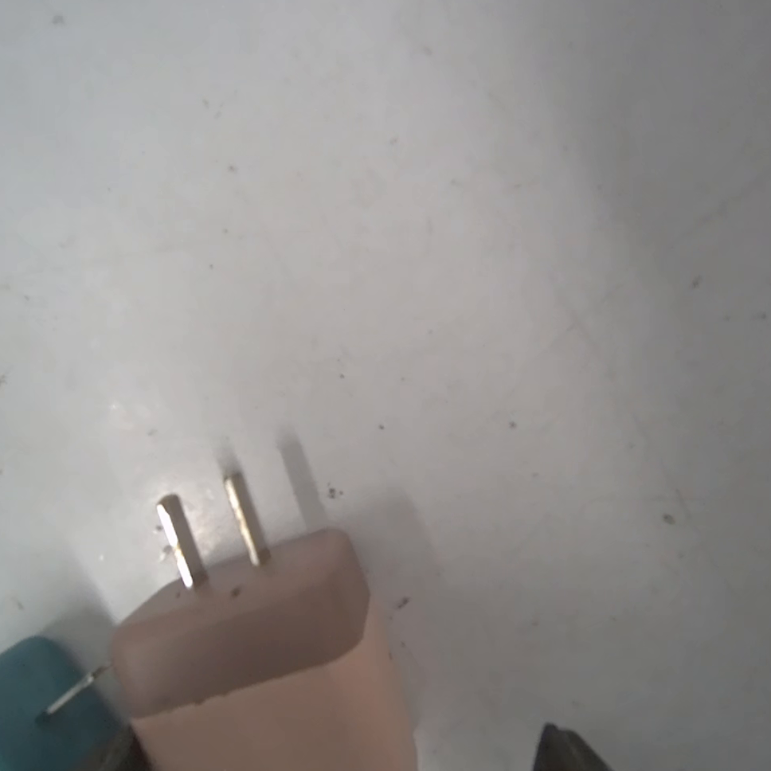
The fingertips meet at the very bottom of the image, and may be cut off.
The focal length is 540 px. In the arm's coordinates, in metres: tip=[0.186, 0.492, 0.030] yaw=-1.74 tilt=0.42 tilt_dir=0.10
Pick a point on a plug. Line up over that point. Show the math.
Plug: pixel (263, 696)
Going straight down, the gripper lands at: (346, 761)
Offset right in the image ≈ -0.011 m
Offset up in the image ≈ 0.016 m
Image right, in the arm's axes = (cos(yaw), sin(yaw)) = (cos(-1.74), sin(-1.74)) = (-0.168, -0.986)
Image up, in the arm's axes = (-sin(yaw), cos(yaw)) = (0.986, -0.168)
Move = offset right × image right + offset up × image up = -0.011 × (-0.168, -0.986) + 0.016 × (0.986, -0.168) = (0.018, 0.008) m
Target = tip + move = (0.186, 0.492) + (0.018, 0.008) = (0.204, 0.500) m
Length of the move = √(0.018² + 0.008²) = 0.01970 m
Lined up to begin with (within 0.02 m)? 0.01970 < 0.02, so yes
